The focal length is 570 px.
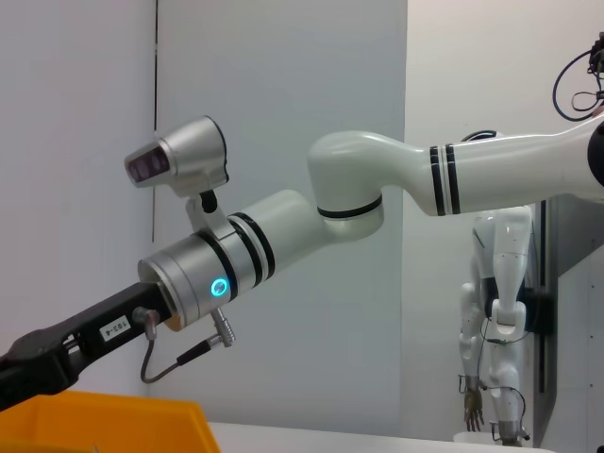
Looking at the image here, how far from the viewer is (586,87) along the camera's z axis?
222.2 centimetres

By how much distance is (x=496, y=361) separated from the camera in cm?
173.1

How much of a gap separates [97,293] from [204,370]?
0.224 m

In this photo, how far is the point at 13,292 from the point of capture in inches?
23.61

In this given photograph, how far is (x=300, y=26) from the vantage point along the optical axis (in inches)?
34.87

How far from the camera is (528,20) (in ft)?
7.364

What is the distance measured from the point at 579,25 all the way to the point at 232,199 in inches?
75.61

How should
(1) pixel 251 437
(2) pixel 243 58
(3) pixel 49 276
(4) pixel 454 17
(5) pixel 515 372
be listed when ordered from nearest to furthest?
(3) pixel 49 276
(1) pixel 251 437
(2) pixel 243 58
(5) pixel 515 372
(4) pixel 454 17

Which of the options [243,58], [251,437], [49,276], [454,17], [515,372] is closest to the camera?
[49,276]

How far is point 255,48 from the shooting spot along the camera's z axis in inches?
35.31

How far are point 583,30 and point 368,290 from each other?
1.887 metres

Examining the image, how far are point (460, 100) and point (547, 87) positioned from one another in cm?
32.6

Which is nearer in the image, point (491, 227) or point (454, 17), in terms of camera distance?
point (491, 227)

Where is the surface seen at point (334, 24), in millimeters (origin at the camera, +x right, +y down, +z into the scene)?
(59, -311, 877)

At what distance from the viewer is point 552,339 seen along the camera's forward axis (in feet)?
5.989

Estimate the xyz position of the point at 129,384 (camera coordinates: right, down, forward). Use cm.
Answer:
(-24.4, 23.0, 85.2)

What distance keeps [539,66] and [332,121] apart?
1691mm

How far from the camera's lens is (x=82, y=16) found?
2.412 ft

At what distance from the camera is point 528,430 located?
72.35 inches

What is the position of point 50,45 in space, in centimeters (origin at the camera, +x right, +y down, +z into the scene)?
(-28.1, -21.0, 66.5)

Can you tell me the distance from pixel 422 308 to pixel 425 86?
89.6 centimetres

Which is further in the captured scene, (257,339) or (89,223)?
(257,339)

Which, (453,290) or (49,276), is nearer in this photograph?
(49,276)
